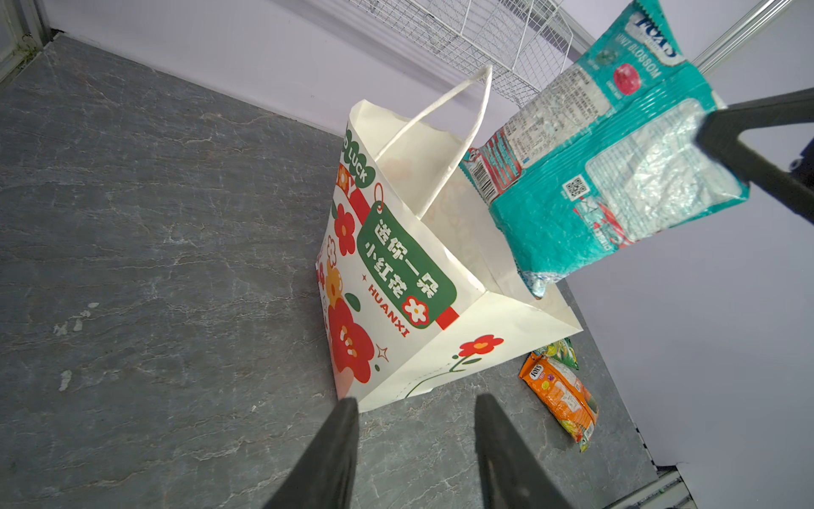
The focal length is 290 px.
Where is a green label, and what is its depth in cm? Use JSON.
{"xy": [416, 285], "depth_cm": 21.9}
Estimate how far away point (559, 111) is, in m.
0.195
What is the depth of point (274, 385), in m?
0.340
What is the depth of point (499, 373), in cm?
52.4
